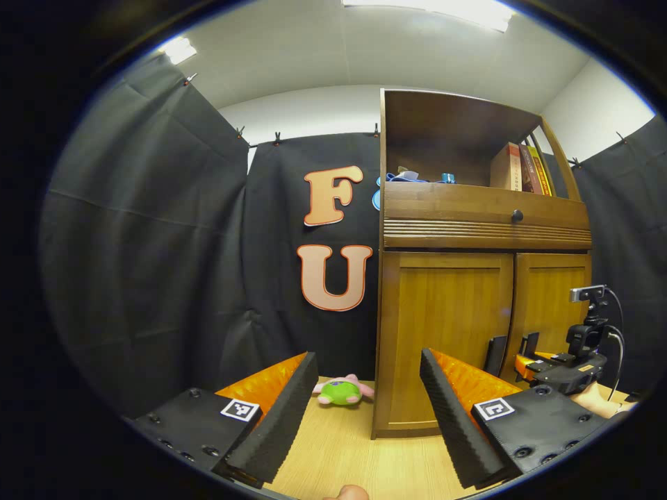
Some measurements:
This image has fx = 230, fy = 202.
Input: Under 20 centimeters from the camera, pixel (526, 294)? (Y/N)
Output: N
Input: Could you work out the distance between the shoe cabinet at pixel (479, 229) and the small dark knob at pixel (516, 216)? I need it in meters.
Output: 0.092
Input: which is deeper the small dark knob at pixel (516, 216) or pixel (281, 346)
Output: pixel (281, 346)
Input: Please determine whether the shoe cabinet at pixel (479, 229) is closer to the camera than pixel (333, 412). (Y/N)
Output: Y
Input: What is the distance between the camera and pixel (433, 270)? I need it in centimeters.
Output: 38.4
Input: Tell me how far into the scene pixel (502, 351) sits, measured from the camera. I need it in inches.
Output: 11.8
